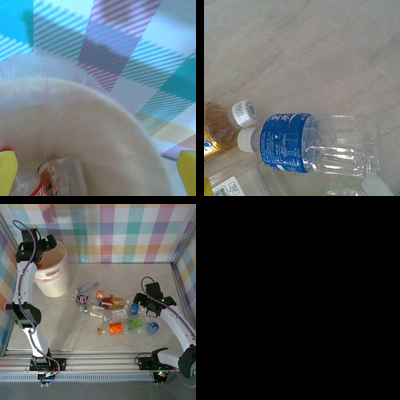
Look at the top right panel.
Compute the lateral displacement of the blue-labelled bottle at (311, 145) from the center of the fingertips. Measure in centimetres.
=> Roughly 0.5 cm right.
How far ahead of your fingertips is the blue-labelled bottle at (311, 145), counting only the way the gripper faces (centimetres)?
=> 8.5 cm forward.
